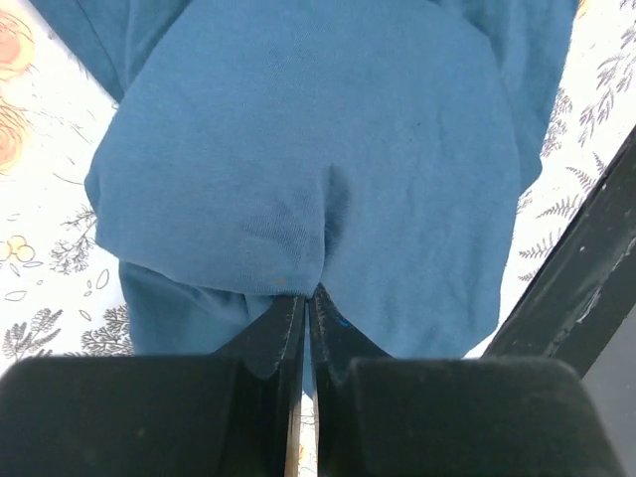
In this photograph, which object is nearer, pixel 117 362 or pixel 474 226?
pixel 117 362

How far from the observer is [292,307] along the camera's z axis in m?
0.111

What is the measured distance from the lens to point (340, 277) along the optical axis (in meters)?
0.152

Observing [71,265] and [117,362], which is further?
[71,265]

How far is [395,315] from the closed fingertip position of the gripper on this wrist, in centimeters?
5.0

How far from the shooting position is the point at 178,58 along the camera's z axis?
0.143 m

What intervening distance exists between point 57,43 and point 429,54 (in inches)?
6.35

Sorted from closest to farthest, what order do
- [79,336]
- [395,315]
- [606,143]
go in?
[395,315] → [79,336] → [606,143]

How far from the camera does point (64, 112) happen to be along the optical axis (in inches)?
6.92

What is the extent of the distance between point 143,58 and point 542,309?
0.328 m

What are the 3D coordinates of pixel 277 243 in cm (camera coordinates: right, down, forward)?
(-1.1, 0.1, 13.2)

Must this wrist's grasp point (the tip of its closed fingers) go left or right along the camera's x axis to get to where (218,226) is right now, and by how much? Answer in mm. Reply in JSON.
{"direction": "left", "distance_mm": 30}

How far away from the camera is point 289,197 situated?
13.4 centimetres

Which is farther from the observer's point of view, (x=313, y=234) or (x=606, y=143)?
(x=606, y=143)

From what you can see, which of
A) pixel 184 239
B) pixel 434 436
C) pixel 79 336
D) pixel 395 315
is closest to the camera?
pixel 434 436

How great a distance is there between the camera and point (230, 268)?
0.131m

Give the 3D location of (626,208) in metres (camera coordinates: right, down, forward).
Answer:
(0.264, -0.028, 0.321)

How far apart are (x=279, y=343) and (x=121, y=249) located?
0.263ft

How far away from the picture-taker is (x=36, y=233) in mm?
183

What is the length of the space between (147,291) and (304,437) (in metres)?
0.123

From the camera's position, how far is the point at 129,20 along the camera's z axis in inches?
6.20

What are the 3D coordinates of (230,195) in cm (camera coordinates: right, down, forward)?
(-2.7, -1.6, 13.2)

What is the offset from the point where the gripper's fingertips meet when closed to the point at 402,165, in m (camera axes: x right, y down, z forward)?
(0.039, -0.049, 0.009)

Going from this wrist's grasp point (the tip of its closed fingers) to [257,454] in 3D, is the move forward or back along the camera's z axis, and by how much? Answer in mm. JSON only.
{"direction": "back", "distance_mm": 101}

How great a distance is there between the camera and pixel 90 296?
198 millimetres

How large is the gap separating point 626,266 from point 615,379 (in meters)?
0.117

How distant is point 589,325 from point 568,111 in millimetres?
188
